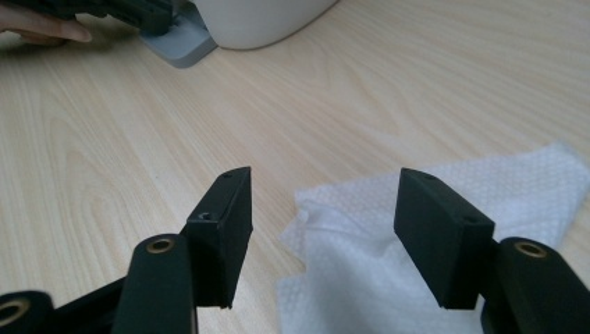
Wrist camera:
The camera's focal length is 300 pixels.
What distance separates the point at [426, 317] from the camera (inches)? 5.1 in
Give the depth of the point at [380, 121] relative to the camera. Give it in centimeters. 18.6 cm
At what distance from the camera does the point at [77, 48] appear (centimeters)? 27.5 cm
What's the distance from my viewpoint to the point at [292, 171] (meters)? 0.178 m
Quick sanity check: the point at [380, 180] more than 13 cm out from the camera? Yes
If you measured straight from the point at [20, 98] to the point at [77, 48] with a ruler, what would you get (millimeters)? 65 mm
